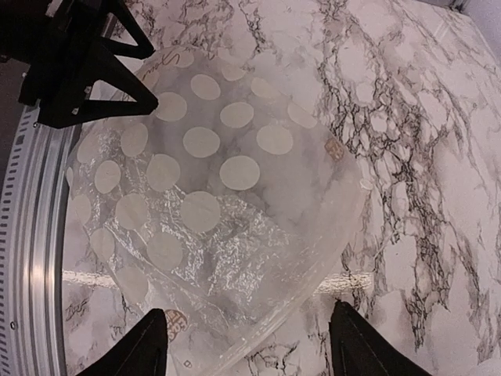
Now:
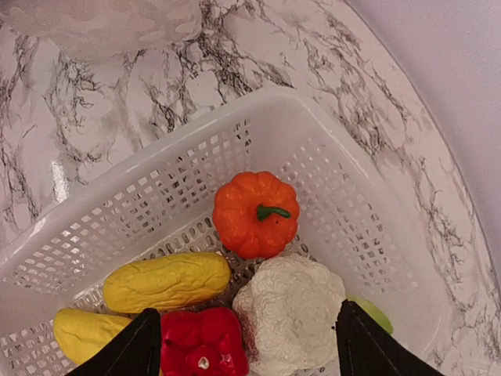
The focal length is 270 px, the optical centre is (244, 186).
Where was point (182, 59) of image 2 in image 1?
[386, 206]
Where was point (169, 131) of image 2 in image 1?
hidden
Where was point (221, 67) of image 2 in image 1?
[424, 234]
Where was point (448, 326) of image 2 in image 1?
out of view
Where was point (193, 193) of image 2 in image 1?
out of view
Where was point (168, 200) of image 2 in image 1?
out of view
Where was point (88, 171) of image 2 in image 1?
[243, 334]
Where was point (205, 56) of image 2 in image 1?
[411, 209]
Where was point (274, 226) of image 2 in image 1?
out of view
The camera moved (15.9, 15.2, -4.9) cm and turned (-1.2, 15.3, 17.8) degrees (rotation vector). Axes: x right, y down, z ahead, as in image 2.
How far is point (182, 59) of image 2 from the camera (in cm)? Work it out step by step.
Same point in image 1: (386, 206)
Lens distortion: too large to triangulate
Estimated depth ≈ 33.2 cm
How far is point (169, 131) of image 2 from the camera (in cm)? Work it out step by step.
Same point in image 1: hidden, so can't triangulate
Estimated depth ≈ 29.9 cm
